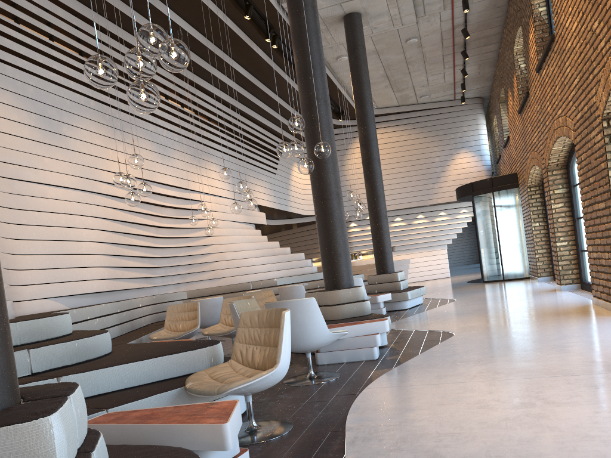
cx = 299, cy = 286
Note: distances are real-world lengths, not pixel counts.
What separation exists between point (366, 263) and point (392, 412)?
1643 centimetres

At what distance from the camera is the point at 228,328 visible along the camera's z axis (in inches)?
277

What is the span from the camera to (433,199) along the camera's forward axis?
60.3ft

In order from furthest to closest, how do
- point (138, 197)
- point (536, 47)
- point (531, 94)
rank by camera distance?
point (531, 94)
point (536, 47)
point (138, 197)

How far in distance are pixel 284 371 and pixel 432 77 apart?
14.5m

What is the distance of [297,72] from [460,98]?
43.6 feet

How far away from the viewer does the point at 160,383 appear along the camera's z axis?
350cm

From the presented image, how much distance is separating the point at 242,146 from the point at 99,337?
10235mm

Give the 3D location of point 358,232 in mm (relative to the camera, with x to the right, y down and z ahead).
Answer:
(2169, -1933, 19172)

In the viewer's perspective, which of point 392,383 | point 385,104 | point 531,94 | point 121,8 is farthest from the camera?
point 385,104

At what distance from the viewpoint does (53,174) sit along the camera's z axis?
22.3 feet

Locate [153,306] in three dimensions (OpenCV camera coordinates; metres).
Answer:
(-2.85, 0.40, 10.27)

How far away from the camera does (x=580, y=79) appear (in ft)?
21.4

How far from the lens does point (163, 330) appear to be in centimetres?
742

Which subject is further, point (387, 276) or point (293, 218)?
point (293, 218)

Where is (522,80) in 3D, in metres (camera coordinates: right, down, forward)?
(4.98, -4.57, 11.71)

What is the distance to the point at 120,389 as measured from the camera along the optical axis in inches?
135

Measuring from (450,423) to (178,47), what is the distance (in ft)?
8.34

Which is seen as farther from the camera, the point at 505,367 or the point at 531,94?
the point at 531,94

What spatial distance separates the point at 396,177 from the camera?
1846 cm

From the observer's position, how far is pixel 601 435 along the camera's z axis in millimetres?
2560

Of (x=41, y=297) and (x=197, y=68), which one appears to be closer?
(x=41, y=297)

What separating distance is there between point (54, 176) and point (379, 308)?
5.67 metres
